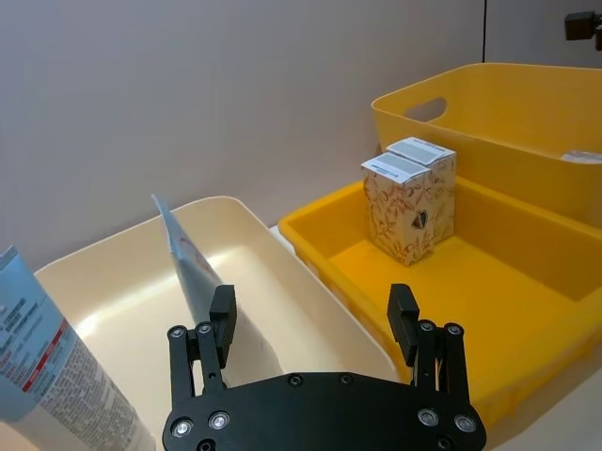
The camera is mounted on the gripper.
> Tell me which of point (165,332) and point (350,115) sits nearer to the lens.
point (165,332)
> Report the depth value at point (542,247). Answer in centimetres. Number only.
30.7
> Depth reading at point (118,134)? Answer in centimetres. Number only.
38.3
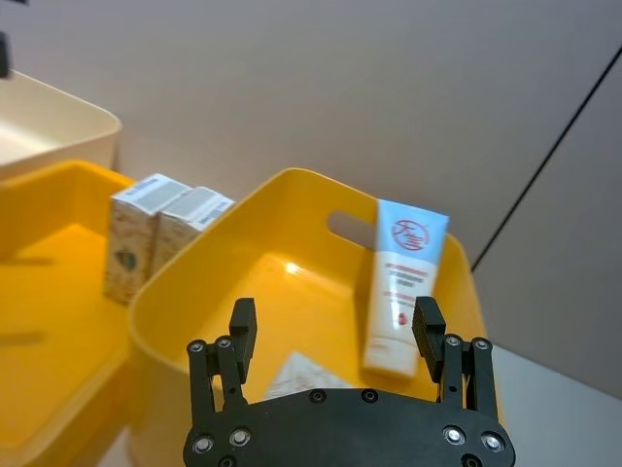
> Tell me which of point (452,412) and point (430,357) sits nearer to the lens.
point (452,412)
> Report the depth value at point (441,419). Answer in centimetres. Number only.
11.0
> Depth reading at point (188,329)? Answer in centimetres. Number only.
29.6
